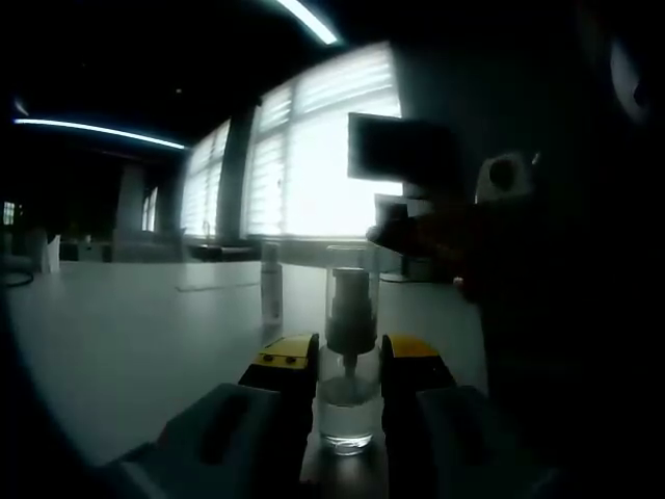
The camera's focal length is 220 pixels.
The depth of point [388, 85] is 144cm.
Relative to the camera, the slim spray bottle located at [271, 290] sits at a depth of 29cm.
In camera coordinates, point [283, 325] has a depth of 30cm.
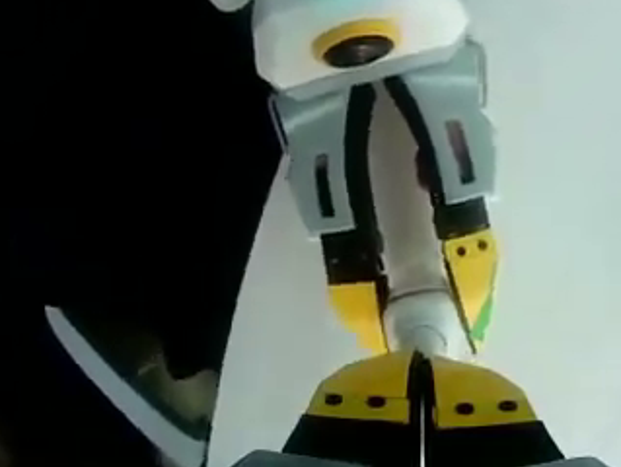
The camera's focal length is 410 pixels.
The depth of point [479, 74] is 14cm.
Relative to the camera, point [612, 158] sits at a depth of 19cm.
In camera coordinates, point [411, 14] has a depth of 10cm.
